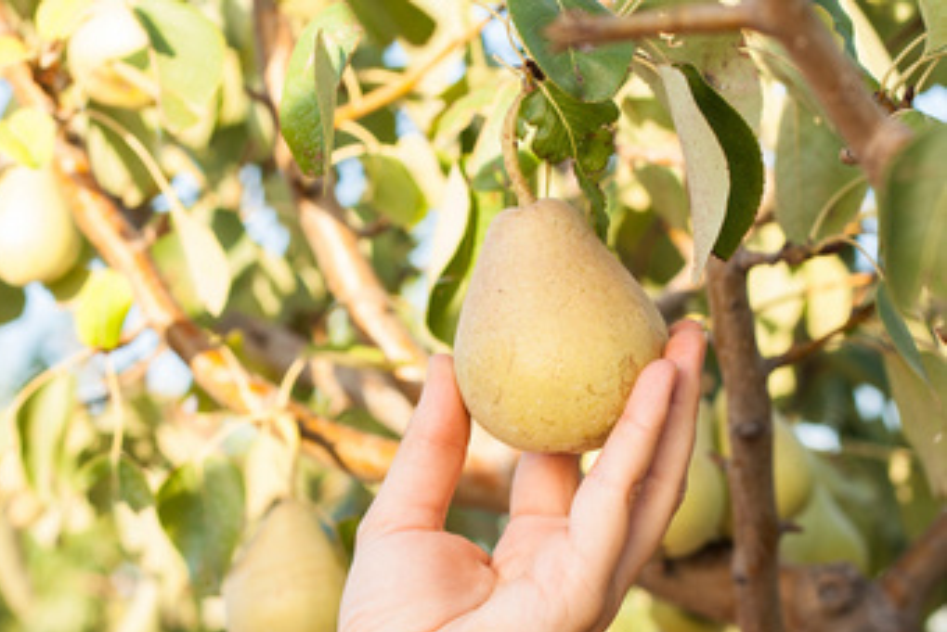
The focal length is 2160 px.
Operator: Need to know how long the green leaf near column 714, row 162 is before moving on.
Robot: 2.3 inches.
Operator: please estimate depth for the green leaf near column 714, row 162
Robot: 25.4 inches.
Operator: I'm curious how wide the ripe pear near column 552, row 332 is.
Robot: 2.7 inches.
